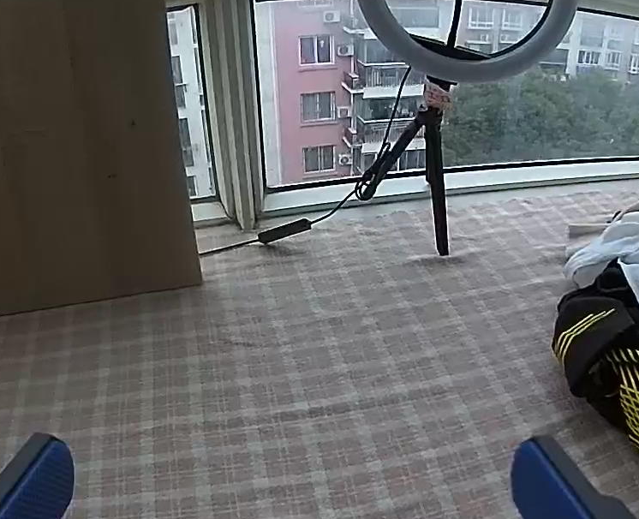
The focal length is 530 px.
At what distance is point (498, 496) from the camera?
1.301ft

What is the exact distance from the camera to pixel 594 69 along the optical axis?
31.52 inches

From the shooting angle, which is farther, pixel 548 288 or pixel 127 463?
pixel 548 288

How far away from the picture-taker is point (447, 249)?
68.7 cm

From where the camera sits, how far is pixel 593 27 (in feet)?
2.469

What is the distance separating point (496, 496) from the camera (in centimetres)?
39.8

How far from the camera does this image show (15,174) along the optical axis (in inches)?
21.01

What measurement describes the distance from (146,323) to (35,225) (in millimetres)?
182

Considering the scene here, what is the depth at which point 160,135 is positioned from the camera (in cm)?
56.3

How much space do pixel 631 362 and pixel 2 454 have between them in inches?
23.84

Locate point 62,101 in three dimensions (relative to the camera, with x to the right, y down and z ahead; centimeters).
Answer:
(-28.4, -18.0, 51.8)

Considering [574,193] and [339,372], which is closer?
[339,372]

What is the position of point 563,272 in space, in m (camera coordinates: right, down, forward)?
(0.328, 0.015, 0.655)

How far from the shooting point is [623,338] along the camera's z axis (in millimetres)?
420

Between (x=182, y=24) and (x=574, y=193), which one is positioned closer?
(x=182, y=24)

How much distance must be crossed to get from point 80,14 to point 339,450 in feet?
1.705

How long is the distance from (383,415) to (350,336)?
114 mm

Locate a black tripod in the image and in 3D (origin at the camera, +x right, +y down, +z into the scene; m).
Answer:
[436,157], at (0.150, -0.131, 0.655)
